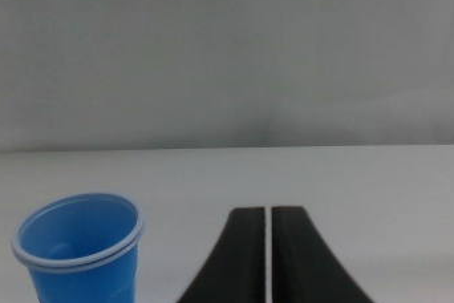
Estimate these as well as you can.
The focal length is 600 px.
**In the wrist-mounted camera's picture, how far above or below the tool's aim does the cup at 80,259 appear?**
11.3 cm down

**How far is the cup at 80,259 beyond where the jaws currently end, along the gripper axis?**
~15.7 cm

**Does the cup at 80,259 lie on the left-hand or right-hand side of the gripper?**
left

